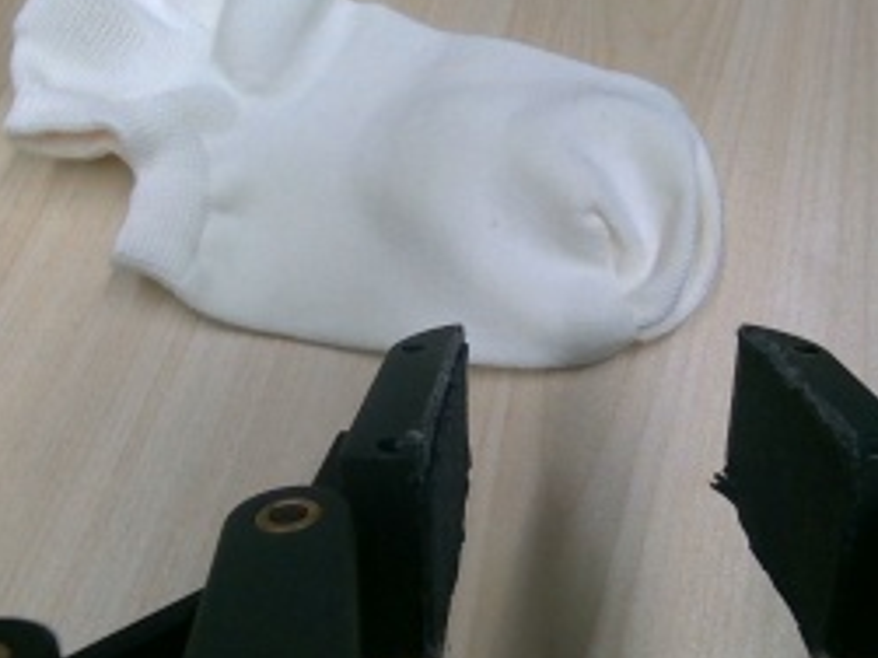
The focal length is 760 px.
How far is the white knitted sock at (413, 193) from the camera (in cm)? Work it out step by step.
Real size ≈ 15.5 cm
Edges: (18, 25), (691, 311)
Size in the image = √((691 - 18)² + (311 - 25)²) = 731 px
Distance = focal length × real size / size in the image = 760 × 15.5 / 731 = 16.1 cm
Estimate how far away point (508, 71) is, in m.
0.177
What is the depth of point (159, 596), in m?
0.134
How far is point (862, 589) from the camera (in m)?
0.074
